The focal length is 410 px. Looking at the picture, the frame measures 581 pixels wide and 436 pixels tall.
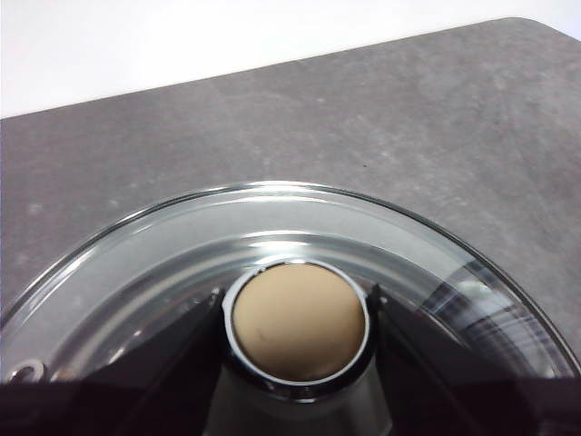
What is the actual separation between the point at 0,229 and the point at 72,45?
0.854 ft

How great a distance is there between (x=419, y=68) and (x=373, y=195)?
329 millimetres

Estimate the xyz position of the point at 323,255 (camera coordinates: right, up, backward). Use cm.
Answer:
(1.2, -1.6, -18.1)

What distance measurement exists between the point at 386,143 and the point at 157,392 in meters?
0.504

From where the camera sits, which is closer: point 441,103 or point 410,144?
point 410,144

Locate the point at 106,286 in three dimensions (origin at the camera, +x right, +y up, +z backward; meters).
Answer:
(-0.076, -0.027, -0.165)

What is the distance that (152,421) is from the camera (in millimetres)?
84

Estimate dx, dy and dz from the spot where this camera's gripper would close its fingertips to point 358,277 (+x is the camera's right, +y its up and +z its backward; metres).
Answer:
(0.026, 0.002, -0.044)

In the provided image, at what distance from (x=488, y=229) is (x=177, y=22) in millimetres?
491

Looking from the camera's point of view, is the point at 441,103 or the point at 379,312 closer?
the point at 379,312

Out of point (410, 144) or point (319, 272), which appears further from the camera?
point (410, 144)

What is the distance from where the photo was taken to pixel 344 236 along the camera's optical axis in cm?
18.8

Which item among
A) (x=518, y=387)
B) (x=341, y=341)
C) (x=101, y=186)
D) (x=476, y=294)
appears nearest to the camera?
(x=518, y=387)

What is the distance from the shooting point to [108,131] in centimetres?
55.1

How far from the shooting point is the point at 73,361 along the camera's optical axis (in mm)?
148

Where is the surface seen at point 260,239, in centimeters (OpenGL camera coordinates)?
(-1.7, -0.9, -18.6)

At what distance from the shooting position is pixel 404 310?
0.112 metres

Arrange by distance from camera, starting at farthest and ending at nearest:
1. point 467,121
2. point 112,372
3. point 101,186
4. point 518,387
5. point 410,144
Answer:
point 467,121
point 410,144
point 101,186
point 112,372
point 518,387

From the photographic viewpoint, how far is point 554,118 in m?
0.603

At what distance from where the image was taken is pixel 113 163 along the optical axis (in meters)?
0.509

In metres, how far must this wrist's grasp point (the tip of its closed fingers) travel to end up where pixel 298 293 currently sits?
0.011

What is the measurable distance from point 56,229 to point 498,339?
1.425 ft

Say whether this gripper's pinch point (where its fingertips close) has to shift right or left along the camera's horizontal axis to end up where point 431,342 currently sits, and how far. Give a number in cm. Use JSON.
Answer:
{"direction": "right", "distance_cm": 3.0}

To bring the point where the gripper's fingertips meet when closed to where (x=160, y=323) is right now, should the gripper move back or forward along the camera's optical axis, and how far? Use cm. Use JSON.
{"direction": "forward", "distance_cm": 2.9}

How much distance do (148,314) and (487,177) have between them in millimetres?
461

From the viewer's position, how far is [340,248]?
0.185 metres

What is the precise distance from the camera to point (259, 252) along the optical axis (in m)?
0.182
